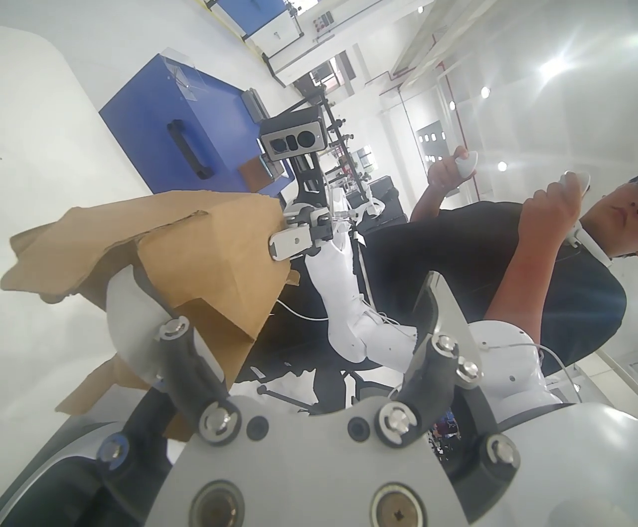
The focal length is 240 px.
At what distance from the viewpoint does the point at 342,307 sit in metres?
0.503

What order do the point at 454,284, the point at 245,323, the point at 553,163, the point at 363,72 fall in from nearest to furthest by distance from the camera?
1. the point at 245,323
2. the point at 454,284
3. the point at 553,163
4. the point at 363,72

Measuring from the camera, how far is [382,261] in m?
0.638

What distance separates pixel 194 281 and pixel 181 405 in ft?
0.218

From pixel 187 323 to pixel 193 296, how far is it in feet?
0.123

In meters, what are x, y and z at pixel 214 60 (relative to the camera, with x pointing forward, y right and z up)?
(3.009, -1.260, 2.696)

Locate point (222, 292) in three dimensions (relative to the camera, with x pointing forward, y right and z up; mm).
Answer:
(131, -48, -15)

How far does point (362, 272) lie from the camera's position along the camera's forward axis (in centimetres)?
62.2

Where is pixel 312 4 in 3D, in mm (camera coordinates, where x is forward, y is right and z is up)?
(4587, 53, 5372)

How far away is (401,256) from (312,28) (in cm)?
670.6

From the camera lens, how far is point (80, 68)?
1226mm

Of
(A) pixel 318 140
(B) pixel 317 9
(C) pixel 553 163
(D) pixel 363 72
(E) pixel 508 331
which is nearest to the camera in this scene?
(A) pixel 318 140

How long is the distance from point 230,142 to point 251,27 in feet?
18.703

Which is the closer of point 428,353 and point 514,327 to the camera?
point 428,353

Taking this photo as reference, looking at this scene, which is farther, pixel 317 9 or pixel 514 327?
pixel 317 9

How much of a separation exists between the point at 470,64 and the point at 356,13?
277.9cm

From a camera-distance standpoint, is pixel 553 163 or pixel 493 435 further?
pixel 553 163

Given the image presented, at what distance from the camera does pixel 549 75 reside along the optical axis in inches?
141.03

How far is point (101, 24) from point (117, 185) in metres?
2.127

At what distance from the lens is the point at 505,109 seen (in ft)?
15.069

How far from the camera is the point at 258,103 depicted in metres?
0.980

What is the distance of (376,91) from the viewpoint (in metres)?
6.229

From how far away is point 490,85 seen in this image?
4718 millimetres
